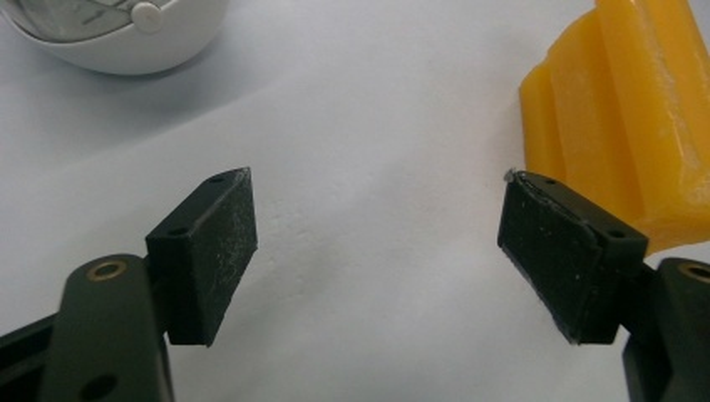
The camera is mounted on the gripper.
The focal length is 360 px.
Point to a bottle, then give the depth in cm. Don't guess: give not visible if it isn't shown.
not visible
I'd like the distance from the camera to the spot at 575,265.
Maybe 7.8 centimeters.
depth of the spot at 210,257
Its depth is about 8.0 centimeters.
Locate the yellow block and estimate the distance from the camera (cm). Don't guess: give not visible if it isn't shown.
625,108, 12.5 centimeters
